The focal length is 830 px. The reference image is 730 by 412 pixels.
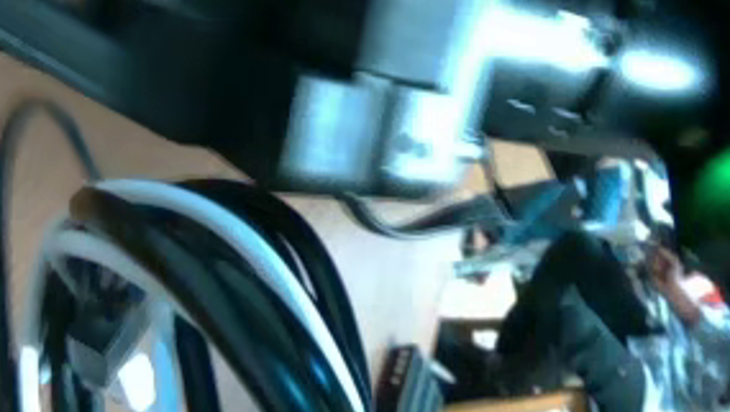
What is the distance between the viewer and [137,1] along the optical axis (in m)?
0.118

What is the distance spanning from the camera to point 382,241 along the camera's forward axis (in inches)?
27.00

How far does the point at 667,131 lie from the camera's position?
19.2 cm

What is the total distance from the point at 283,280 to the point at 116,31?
0.052m

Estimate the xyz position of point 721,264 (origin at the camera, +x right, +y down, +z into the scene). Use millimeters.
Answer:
(82, 14, 191)

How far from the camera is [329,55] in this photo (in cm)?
11.4

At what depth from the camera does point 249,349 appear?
0.269 feet

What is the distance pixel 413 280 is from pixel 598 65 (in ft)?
1.897

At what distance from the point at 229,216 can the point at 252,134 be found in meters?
0.029

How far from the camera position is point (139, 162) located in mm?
414

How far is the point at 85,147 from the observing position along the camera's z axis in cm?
38.1

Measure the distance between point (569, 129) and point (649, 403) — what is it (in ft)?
6.563

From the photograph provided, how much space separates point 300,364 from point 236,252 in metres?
0.014

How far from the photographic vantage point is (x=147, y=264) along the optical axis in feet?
0.284

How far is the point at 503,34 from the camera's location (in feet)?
0.501

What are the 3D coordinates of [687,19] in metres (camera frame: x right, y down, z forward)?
(0.070, -0.041, 0.179)

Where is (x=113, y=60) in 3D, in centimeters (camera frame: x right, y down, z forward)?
(-3.6, -2.1, 11.9)
